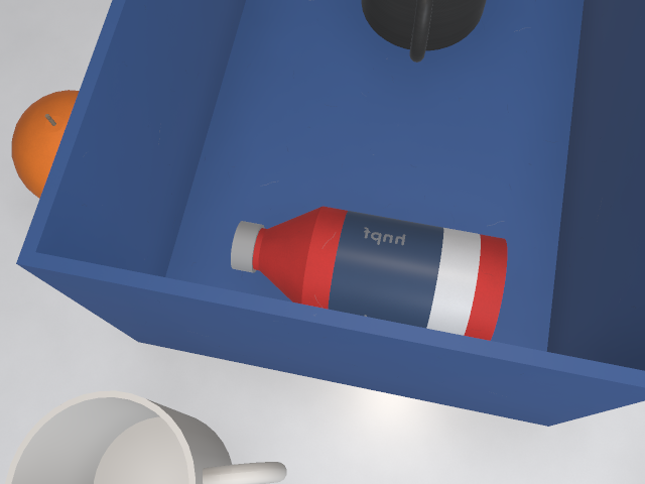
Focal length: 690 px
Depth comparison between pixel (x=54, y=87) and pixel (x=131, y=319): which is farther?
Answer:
pixel (x=54, y=87)
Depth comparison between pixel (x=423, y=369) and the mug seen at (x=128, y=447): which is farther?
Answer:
the mug seen at (x=128, y=447)
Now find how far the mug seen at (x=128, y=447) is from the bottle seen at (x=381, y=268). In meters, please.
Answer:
roughly 0.189 metres
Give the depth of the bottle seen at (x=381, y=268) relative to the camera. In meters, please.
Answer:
roughly 0.381 metres
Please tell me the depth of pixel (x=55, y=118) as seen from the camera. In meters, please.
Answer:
roughly 0.415 metres
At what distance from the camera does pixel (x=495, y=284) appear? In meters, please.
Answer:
roughly 0.375 metres
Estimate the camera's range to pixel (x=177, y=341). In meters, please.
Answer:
roughly 0.399 metres
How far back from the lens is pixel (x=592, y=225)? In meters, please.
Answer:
roughly 0.378 metres
